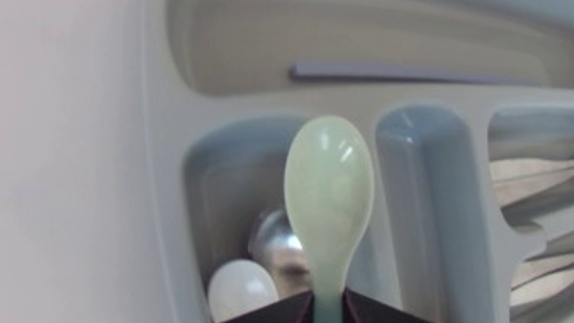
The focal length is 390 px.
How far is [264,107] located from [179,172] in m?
0.035

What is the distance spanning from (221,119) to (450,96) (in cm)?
8.7

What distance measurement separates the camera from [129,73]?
0.504 ft

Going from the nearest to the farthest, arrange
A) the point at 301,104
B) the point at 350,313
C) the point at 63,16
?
the point at 350,313 < the point at 301,104 < the point at 63,16

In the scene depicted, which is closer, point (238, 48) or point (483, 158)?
point (483, 158)

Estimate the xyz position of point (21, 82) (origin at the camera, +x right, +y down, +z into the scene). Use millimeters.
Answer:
(-119, -37, 140)

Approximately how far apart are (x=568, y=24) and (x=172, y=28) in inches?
11.17

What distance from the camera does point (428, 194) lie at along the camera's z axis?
0.523ft

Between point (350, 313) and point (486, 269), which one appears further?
point (486, 269)

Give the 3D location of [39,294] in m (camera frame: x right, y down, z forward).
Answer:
(-0.102, 0.050, 0.127)

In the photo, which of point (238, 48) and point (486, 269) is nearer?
point (486, 269)

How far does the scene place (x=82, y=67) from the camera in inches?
5.85

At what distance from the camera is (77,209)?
138 mm

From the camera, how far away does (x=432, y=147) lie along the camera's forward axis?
0.154m

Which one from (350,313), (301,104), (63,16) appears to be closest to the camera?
(350,313)

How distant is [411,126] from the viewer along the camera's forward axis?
15.2 centimetres

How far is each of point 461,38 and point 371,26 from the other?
0.063 m

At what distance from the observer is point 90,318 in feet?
0.431

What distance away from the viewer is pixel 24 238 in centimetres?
13.0

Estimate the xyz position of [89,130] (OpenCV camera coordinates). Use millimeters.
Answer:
(-82, -14, 145)

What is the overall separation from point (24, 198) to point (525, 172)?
25.9cm

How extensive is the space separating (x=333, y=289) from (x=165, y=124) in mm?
73

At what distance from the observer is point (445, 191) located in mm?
151
